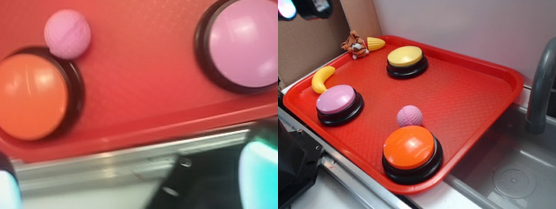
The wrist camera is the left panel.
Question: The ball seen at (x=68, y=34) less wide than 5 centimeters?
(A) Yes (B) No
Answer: A

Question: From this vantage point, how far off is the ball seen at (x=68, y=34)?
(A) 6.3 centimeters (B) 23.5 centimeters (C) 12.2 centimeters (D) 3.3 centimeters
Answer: B

